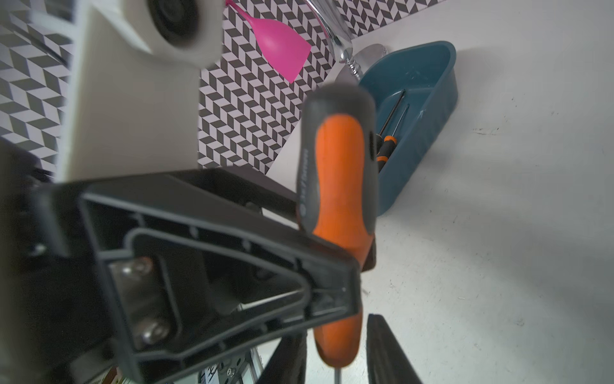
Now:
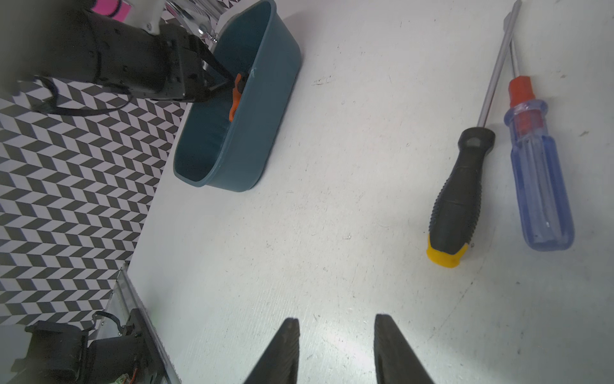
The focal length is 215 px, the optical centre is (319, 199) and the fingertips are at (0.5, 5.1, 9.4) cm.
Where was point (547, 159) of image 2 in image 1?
out of view
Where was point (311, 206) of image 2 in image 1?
[460, 266]
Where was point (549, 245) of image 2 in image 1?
out of view
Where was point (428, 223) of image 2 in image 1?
out of view
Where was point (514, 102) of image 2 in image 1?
out of view
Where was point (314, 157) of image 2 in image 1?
[470, 212]
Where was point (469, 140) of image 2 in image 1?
out of view
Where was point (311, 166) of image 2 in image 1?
[463, 220]
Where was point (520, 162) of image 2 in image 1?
out of view
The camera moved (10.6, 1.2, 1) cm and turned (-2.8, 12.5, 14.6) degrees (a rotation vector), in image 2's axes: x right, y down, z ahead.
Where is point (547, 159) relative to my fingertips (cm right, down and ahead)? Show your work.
In image 1: out of view, so can't triangulate
Depth ≈ 11.6 cm
Right of the camera = (x − centre x) × depth / focal length = (547 − 319) × 11.6 / 215 = 12.3 cm
Down from the camera = (y − centre y) × depth / focal length = (159 − 199) × 11.6 / 215 = -2.2 cm
Offset = (right, down, depth) − fingertips = (12.3, -2.2, 11.6) − (0.5, 5.1, 9.4) = (11.8, -7.3, 2.2) cm
If I closed now, would that point be between the fingertips? no
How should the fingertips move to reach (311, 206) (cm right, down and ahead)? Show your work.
In image 1: (460, 266)
Lens distortion: small
With the camera's turn undone = (460, 266) rotated by (2.8, -12.5, -14.6) degrees = (409, 220)
Shift in x = 409 − 311 = 98 px
Pixels from centre = 409 − 319 = 90 px
Depth = (focal length × move right − pixels from centre × move ahead) / shift = (215 × 10.6 − 90 × 1) / 98 = (2279 − 90) / 98 = 2189 / 98 = 22.3 cm
Right of the camera = (x − centre x) × depth / focal length = (311 − 319) × 22.3 / 215 = -0.8 cm
Down from the camera = (y − centre y) × depth / focal length = (206 − 199) × 22.3 / 215 = 0.7 cm
Offset = (right, down, depth) − fingertips = (-0.8, 0.7, 22.3) − (0.5, 5.1, 9.4) = (-1.3, -4.4, 12.9) cm
If I closed now, would that point be between the fingertips? no
